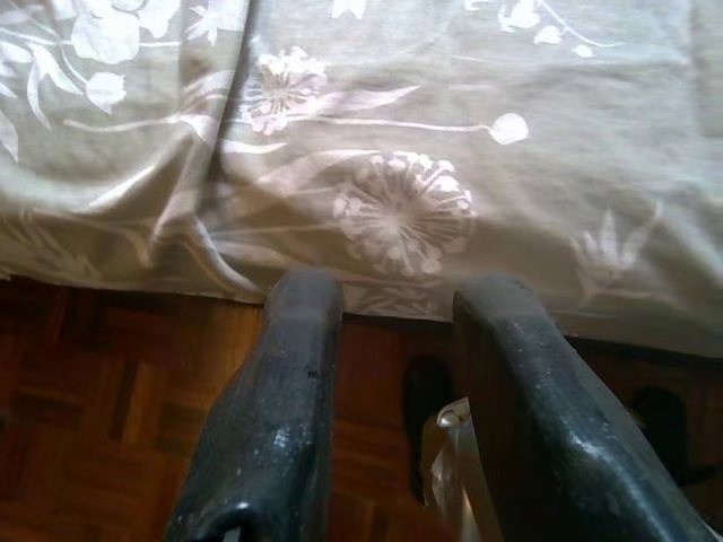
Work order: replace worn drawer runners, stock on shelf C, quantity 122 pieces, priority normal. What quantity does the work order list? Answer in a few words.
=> 122 pieces
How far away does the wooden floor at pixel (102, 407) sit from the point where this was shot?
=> 782 millimetres
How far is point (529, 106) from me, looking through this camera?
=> 279 millimetres
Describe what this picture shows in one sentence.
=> Two dark gripper fingers point toward a greyish-beige fabric with pale plant designs, with a brown parquet floor below it.
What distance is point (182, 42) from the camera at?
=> 305 millimetres
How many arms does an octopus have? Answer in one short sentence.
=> An octopus has eight arms.
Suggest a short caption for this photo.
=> Gripper fingers beside a floral cloth
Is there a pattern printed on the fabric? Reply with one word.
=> Yes
